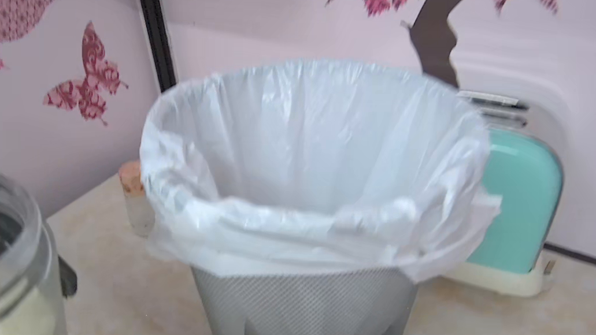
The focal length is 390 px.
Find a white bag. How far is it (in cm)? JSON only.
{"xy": [313, 168], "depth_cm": 43.4}
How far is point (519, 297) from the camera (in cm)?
51.1
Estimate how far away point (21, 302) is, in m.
0.131
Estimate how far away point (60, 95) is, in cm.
74.2
